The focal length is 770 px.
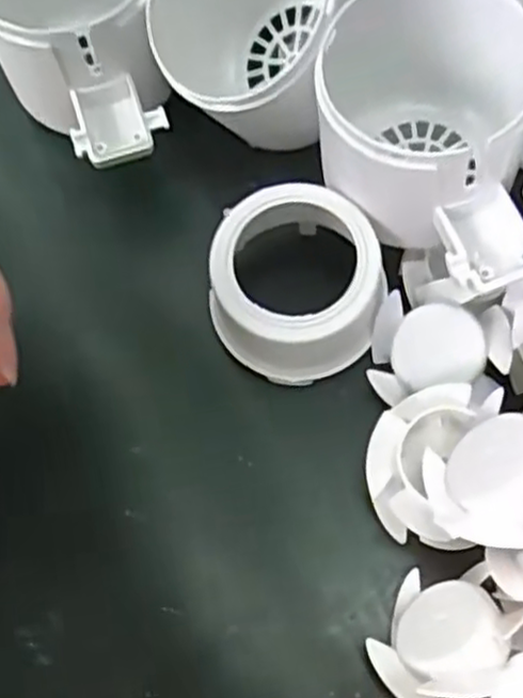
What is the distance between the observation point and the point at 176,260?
26.7 cm

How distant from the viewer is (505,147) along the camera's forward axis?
210 millimetres

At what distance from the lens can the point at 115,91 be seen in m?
0.267

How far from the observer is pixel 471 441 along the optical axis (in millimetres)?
194

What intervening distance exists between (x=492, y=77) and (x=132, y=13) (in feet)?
0.367

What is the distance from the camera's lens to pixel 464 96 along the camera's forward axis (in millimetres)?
259

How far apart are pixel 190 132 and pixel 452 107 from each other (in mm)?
85

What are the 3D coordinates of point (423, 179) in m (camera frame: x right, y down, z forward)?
(0.045, -0.045, 0.221)

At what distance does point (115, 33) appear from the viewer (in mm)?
256

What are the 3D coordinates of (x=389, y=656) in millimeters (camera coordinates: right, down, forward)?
(34, 82, 193)

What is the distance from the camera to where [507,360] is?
0.216 meters

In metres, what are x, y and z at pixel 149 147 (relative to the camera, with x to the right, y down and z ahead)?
(-0.034, -0.060, 0.254)

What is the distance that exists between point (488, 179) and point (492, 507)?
0.301 feet

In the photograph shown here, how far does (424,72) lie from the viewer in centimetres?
25.0

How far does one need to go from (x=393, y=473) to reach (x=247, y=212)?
0.085m

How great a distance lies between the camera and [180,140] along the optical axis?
0.266 meters
